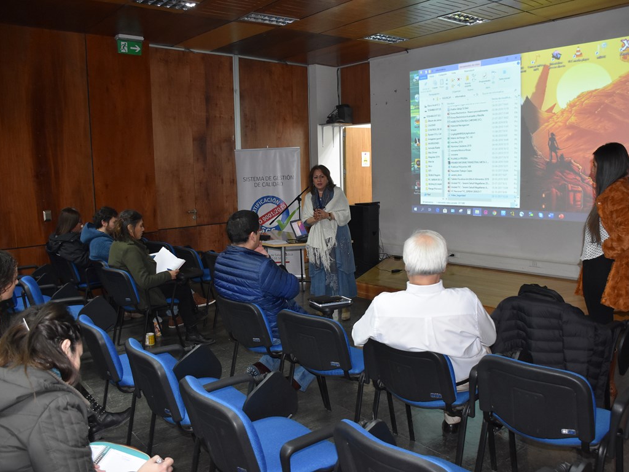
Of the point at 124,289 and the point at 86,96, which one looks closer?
the point at 124,289

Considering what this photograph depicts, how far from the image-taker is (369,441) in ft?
4.75

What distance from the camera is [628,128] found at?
5354 millimetres

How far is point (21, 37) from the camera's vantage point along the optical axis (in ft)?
19.3

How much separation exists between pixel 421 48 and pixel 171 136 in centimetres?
363

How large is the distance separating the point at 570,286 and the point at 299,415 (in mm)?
3748

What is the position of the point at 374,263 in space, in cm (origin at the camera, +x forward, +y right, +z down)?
(767, 87, 41)

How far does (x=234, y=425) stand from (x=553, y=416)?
48.5 inches

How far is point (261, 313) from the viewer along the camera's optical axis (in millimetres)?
3204

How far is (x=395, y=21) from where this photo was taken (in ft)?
19.7

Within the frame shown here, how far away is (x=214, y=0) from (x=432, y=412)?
425 cm

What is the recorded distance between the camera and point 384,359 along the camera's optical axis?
99.6 inches

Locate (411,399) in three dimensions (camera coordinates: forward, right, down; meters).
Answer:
(2.54, 0.47, 0.79)

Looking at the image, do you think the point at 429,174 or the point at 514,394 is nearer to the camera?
the point at 514,394

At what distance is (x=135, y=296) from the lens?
4.43m

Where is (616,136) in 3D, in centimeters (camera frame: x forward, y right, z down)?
(545, 314, -103)

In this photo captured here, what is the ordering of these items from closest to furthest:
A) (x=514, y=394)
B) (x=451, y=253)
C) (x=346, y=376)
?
(x=514, y=394), (x=346, y=376), (x=451, y=253)

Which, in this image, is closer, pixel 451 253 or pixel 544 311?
pixel 544 311

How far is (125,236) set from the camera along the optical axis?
462 cm

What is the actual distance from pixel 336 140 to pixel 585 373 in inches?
273

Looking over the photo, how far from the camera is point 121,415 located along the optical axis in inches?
119

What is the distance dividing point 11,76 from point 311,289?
4031 millimetres

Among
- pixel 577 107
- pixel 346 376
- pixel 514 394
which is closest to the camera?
pixel 514 394
